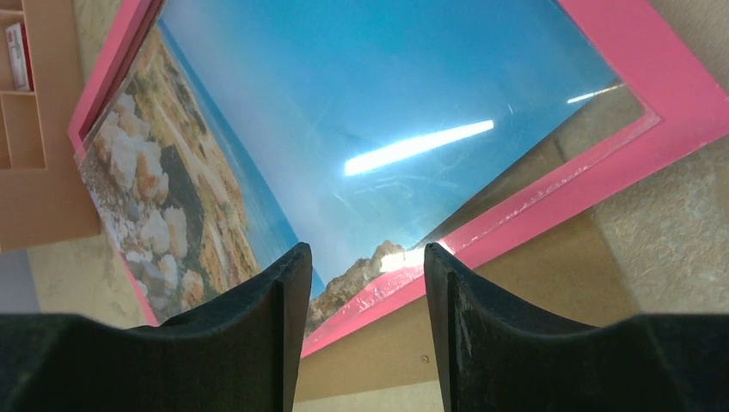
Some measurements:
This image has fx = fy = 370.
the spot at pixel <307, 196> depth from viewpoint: 25.4 cm
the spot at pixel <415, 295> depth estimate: 20.9 cm
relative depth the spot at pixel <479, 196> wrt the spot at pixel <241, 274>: -11.0 cm
